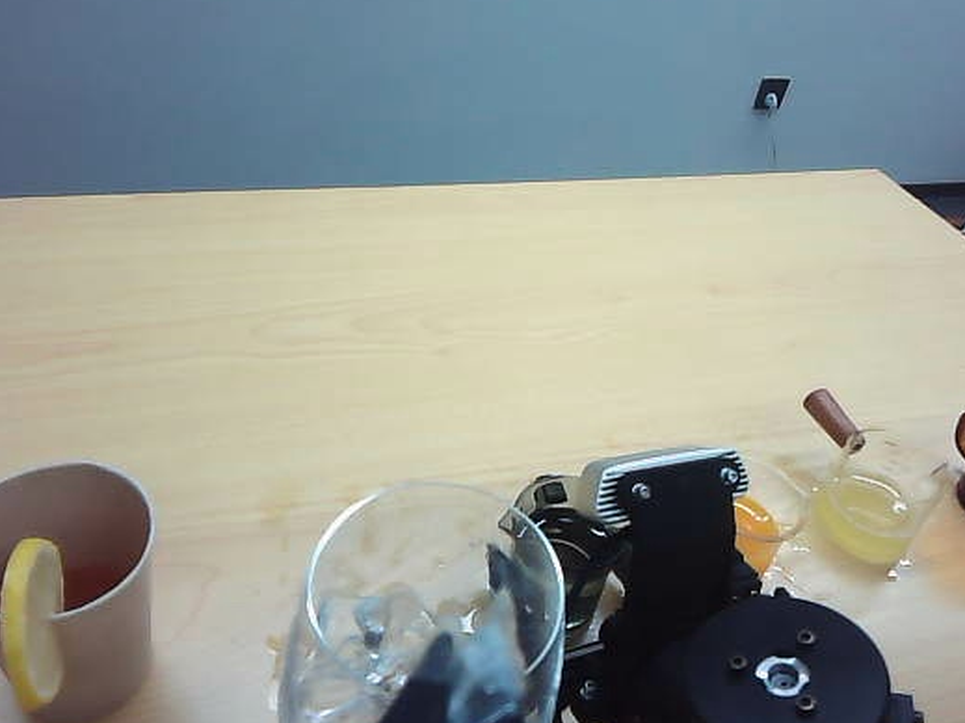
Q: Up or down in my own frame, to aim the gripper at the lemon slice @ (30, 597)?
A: down
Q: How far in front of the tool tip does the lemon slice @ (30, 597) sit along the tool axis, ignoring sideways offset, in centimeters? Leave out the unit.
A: 13.7
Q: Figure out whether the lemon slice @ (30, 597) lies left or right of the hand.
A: left
